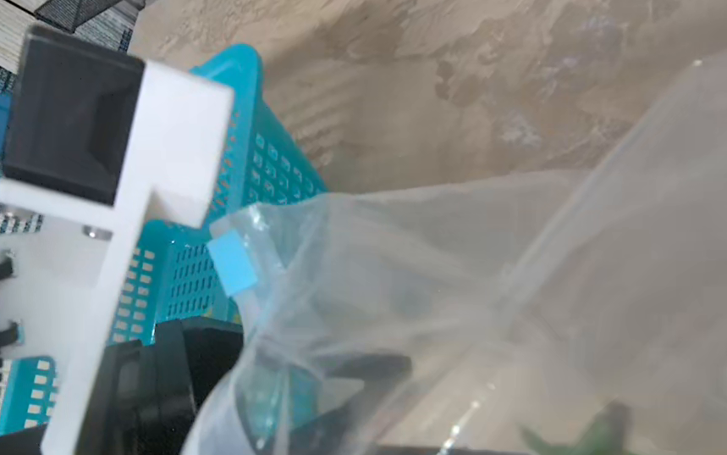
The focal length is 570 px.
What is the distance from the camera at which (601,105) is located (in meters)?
0.299

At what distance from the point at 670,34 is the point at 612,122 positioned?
42 mm

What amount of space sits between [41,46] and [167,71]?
0.99 inches

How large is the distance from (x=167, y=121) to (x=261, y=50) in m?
0.415

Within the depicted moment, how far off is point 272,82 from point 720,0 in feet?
0.995

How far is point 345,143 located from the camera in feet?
1.318

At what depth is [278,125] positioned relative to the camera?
319 millimetres

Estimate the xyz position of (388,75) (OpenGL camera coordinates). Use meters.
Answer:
(0.012, 0.093, -0.397)

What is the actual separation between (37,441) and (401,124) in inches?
11.38

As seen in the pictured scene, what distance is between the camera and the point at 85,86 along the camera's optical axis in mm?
111

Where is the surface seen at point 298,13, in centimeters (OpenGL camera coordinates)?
(-5.9, 16.5, -49.0)

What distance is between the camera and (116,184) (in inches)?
4.48

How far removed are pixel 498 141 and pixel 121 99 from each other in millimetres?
244

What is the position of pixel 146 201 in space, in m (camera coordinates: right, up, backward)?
(-0.046, 0.005, -0.116)

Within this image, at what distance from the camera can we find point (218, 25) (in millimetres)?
580

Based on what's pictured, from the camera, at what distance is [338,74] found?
43.1 centimetres

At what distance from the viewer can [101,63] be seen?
4.42 inches

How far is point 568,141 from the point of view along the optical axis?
0.996ft
